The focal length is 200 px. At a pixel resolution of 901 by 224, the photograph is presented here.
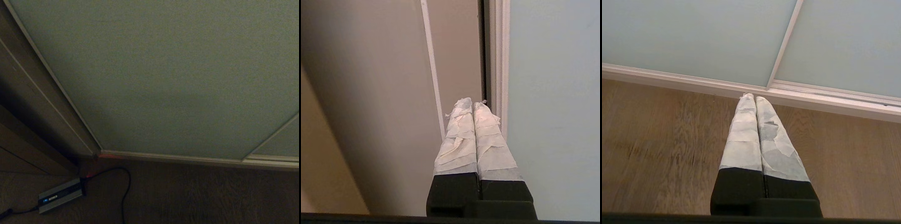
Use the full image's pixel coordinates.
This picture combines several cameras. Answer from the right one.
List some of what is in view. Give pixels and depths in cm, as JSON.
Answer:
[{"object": "floor", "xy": [659, 149], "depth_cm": 68.6}]

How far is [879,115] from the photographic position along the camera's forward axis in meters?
0.836

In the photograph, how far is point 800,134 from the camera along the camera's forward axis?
78.7 centimetres

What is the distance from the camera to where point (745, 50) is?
0.589 meters

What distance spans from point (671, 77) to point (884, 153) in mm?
865

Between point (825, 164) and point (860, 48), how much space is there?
1.335 ft

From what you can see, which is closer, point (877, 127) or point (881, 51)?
point (881, 51)

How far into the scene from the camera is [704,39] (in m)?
0.570

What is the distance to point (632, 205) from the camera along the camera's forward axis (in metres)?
0.603

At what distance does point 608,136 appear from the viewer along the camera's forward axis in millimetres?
680

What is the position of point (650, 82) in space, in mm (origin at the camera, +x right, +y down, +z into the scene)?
(-405, -119, 773)

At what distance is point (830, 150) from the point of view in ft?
2.547

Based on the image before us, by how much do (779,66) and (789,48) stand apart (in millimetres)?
78

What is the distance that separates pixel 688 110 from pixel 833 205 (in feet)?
2.016

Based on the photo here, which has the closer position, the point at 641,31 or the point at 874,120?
the point at 641,31

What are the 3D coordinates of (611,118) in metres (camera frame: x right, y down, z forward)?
(-0.523, 0.024, 0.709)

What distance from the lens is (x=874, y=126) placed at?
847 mm

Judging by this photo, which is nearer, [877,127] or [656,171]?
[656,171]
